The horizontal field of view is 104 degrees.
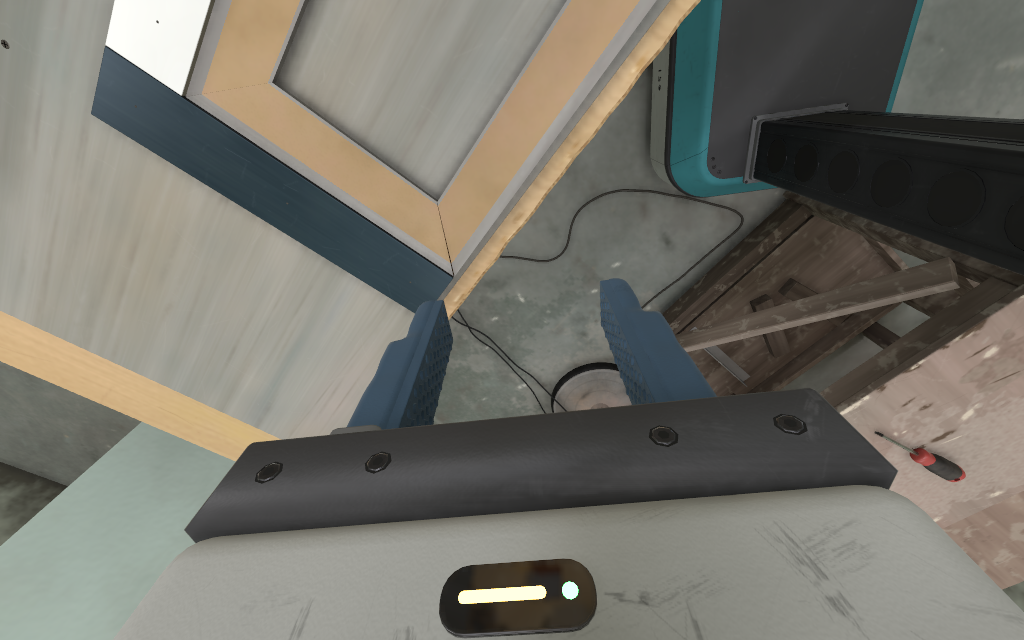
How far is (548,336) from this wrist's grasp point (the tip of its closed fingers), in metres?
1.223

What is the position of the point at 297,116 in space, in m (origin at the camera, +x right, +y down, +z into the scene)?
(-0.173, -0.164, 0.322)

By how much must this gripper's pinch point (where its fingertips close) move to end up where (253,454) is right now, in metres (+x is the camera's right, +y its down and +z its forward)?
(-0.055, 0.030, -0.086)

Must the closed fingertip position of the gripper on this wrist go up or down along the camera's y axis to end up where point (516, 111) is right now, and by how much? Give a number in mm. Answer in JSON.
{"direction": "up", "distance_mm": 163}

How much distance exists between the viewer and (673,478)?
6.1cm

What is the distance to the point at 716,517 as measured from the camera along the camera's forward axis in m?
0.054

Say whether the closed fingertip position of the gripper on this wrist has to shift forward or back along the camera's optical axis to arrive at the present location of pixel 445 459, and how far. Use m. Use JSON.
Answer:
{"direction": "back", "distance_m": 0.093}

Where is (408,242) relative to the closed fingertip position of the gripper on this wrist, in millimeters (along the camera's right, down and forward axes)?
(-101, -69, 210)

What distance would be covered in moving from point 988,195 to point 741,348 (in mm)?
936

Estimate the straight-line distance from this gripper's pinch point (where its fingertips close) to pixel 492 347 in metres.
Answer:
1.246

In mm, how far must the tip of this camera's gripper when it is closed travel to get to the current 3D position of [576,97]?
233

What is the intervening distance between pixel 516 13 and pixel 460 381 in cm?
128.2

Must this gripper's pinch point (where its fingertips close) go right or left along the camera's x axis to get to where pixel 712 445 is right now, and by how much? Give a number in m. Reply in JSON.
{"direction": "right", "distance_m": 0.028}

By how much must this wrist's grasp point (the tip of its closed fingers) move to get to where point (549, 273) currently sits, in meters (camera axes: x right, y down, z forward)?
(0.114, -0.143, 1.100)

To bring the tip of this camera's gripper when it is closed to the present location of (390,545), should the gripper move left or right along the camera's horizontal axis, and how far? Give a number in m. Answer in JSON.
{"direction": "left", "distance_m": 0.022}

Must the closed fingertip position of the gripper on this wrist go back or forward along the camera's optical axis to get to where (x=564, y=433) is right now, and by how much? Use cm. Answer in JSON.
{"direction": "back", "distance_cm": 9.2}

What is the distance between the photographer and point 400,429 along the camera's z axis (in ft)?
0.258

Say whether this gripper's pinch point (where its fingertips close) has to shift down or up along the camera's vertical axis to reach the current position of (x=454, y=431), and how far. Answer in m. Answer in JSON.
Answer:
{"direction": "down", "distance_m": 0.025}

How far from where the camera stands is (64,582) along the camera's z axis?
727 mm

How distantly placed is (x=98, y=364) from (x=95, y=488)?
629 mm
